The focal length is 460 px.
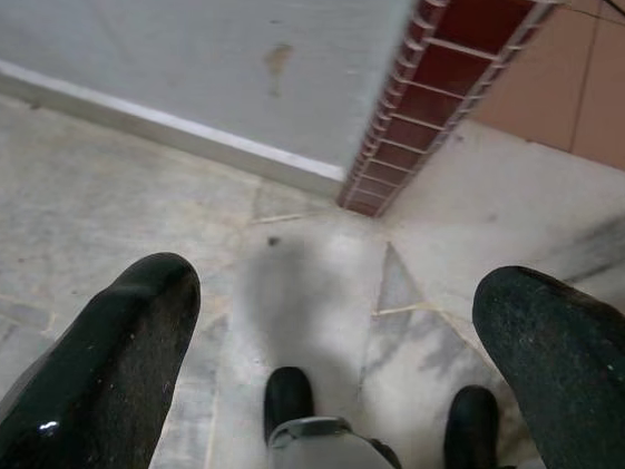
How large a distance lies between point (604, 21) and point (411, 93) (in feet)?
2.360

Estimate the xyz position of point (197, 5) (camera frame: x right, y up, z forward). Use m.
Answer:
(-0.097, 0.194, 0.383)

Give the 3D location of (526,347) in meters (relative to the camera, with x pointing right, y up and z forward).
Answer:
(0.040, -0.021, 0.084)

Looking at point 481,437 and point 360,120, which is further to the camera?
point 481,437

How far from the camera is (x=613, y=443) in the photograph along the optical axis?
0.206 feet

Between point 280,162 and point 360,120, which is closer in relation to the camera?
point 360,120

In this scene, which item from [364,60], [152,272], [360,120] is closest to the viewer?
[152,272]

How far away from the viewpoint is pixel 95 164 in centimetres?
69.3

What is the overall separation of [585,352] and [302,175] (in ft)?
1.956

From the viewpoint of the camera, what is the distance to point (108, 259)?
66.6 centimetres

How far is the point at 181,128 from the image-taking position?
2.066 ft

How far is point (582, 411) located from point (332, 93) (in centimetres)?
40.8

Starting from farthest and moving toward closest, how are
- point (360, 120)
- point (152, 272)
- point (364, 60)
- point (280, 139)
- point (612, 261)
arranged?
point (612, 261) > point (280, 139) > point (360, 120) > point (364, 60) > point (152, 272)

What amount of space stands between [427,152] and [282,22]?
178 millimetres

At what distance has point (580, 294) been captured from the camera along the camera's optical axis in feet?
0.261

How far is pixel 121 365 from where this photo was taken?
2.51 inches

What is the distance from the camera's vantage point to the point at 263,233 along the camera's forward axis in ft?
2.257

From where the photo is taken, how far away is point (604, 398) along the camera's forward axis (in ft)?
0.211

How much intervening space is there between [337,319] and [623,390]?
24.24 inches

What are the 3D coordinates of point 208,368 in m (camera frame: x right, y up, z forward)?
(-0.148, -0.191, 0.640)

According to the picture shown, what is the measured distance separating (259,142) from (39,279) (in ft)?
1.245

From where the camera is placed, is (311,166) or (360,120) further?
(311,166)

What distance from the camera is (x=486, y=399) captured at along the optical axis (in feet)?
2.092
